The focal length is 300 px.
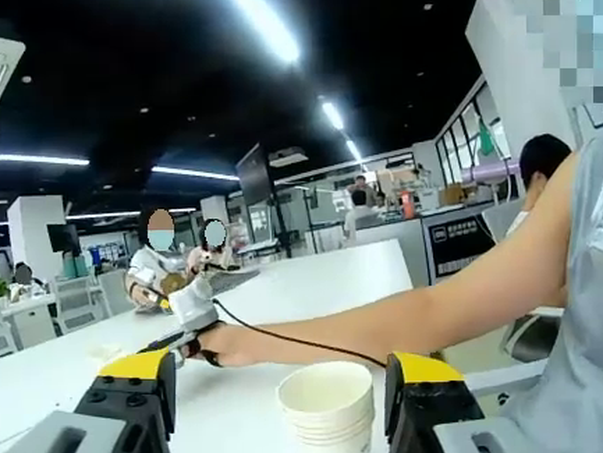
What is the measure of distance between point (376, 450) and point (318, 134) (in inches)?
215.34

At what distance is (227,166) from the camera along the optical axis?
5599 mm

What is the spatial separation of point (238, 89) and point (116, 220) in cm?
421.6

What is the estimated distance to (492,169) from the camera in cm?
226.2

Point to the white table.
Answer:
(263, 292)

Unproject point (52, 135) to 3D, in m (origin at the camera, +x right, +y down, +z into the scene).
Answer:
(-3.075, -1.122, 2.555)

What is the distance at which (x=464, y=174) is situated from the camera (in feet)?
7.947

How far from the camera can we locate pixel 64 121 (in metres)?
2.436

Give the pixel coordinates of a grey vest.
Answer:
(581,389)

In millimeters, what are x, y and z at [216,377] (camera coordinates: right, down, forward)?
(-148, 267, 459)

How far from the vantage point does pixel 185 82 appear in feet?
8.923

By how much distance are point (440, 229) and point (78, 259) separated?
4.351 m

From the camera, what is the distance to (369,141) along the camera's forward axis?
19.353ft

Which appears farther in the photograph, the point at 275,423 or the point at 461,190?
the point at 461,190

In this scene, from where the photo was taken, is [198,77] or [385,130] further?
[385,130]

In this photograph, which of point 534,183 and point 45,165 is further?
point 45,165

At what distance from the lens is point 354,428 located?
173mm

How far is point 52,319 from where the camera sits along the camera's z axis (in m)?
1.921

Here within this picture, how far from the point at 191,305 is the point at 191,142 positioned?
4.437m
